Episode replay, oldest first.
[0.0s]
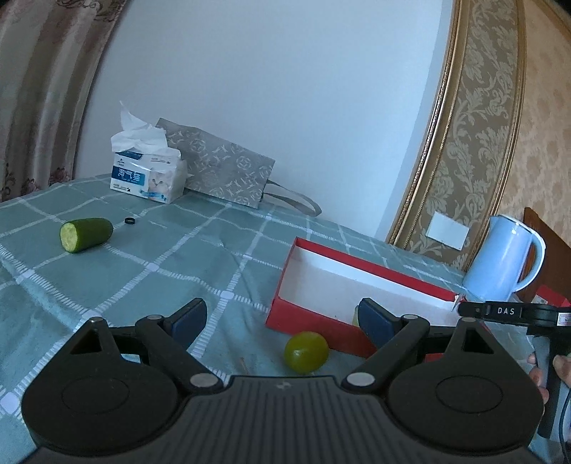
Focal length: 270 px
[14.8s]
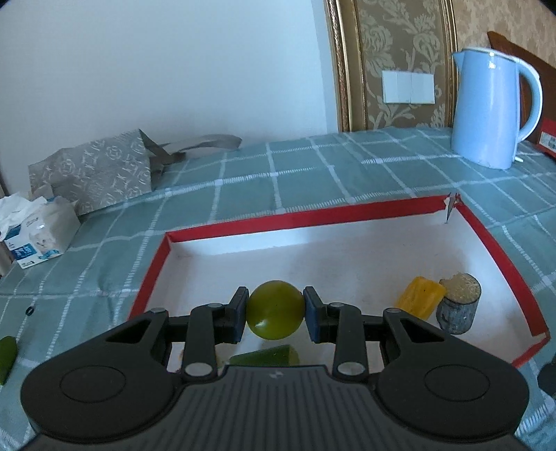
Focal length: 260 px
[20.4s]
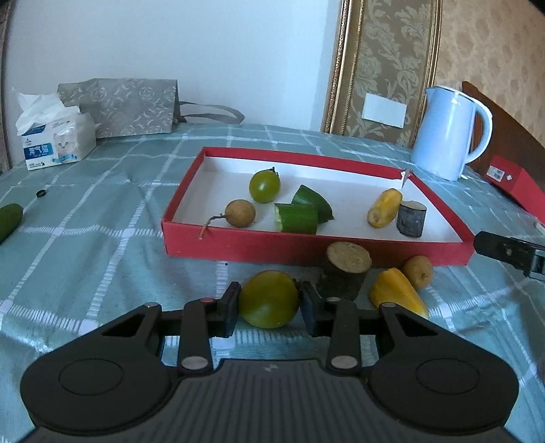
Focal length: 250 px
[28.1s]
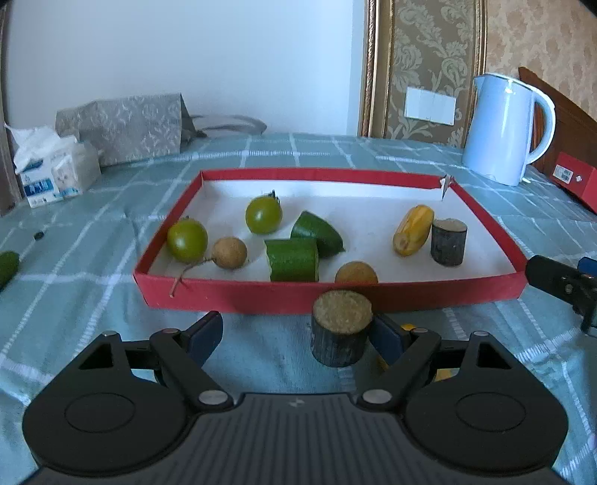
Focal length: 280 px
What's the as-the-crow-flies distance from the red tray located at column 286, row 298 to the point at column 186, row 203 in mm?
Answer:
163
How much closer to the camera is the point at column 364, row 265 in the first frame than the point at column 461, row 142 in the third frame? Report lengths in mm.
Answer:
82
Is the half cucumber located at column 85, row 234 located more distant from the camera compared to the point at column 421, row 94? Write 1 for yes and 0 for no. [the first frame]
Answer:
0
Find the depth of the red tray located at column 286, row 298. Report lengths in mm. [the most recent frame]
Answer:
170
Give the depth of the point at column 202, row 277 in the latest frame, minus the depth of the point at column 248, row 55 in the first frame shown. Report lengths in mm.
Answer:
-533
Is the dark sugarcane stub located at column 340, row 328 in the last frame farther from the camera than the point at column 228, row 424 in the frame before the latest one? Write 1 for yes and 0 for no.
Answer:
1
